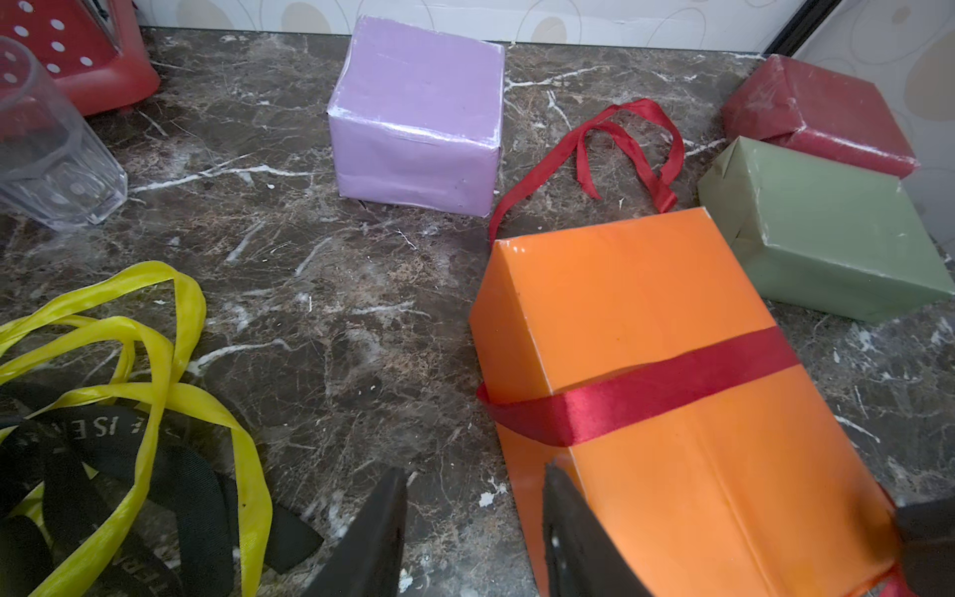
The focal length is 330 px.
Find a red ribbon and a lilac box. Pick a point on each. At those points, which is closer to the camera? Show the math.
Red ribbon: at (562, 419), depth ≈ 13.9 cm
Lilac box: at (416, 100), depth ≈ 25.9 cm
Depths: 13.9 < 25.9
Closer to the camera: red ribbon
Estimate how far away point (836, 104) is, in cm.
35.4
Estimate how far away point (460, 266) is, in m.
0.293
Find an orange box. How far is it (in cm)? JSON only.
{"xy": [737, 500], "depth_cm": 13.5}
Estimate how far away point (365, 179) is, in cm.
28.4
